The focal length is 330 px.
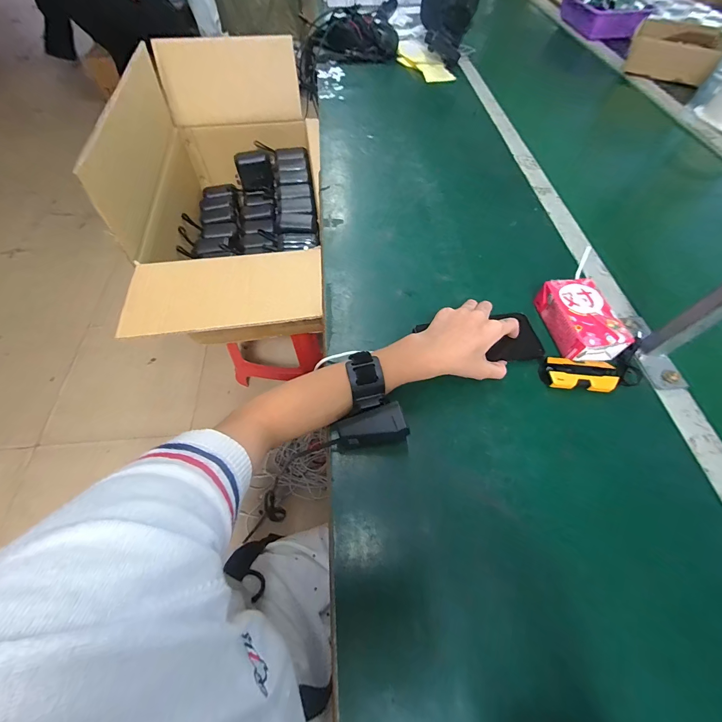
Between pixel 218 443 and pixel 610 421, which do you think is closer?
pixel 218 443

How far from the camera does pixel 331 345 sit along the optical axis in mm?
426

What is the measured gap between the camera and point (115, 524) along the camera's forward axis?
0.150 m

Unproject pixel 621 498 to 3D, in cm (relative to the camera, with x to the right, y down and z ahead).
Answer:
(25.8, 13.6, 32.7)

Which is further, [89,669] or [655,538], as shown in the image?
[655,538]

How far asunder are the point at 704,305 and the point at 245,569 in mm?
612

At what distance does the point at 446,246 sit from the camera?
1.717ft

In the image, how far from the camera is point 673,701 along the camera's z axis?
267 millimetres

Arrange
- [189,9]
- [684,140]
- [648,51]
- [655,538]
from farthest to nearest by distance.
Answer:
[189,9], [648,51], [684,140], [655,538]

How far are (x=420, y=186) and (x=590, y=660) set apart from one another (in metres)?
0.677

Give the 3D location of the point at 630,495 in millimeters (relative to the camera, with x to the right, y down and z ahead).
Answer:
(267, 133, 328)

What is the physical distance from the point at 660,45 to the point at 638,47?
51 mm

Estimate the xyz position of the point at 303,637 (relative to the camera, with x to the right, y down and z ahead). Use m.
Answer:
(-0.064, 0.308, 0.369)

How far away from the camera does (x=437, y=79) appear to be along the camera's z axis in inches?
34.56

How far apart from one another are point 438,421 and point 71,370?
150.4 cm

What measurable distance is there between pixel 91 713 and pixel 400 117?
978 mm

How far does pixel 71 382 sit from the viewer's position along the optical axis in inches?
49.32

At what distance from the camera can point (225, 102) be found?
848 millimetres

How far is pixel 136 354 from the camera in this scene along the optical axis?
1.303 metres

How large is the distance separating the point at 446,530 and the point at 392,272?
35.0 cm

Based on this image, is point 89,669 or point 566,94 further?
point 566,94

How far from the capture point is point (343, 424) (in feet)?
1.122

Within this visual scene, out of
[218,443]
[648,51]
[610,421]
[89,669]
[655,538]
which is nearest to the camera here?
[89,669]
